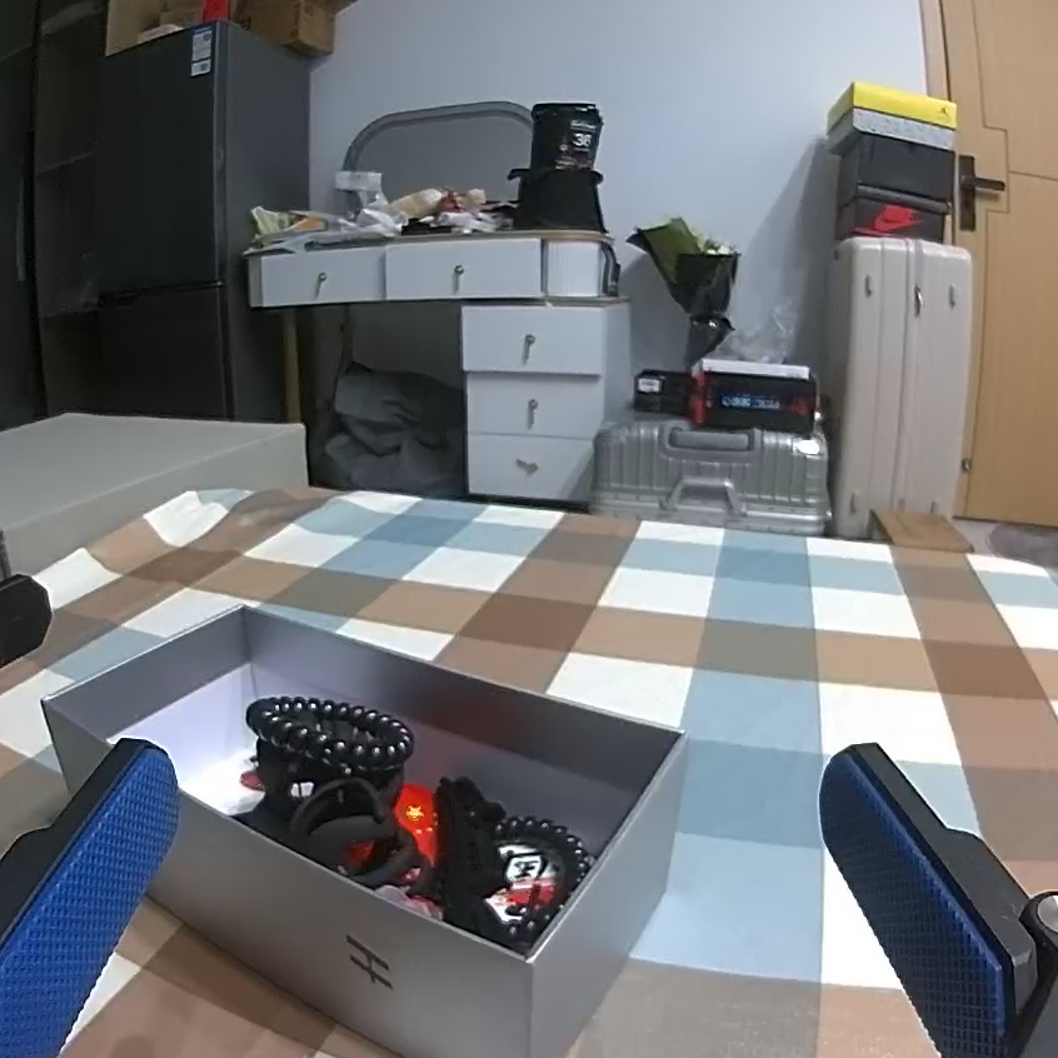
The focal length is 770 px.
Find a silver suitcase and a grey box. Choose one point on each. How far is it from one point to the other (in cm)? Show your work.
Silver suitcase: at (665, 469), depth ~ 148.2 cm
Grey box: at (470, 1011), depth ~ 14.3 cm
Difference in the image plane ~ 38.5 cm
Depth difference = 148.2 - 14.3 = 133.9 cm
Straight-line distance = sqrt(difference in the image plane**2 + depth difference**2) = sqrt(38.5**2 + 133.9**2) = 139.3 cm
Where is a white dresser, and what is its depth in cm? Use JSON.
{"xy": [547, 362], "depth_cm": 174.7}
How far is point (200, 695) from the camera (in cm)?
27.6
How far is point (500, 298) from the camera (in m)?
1.722
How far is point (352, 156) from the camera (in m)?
2.117
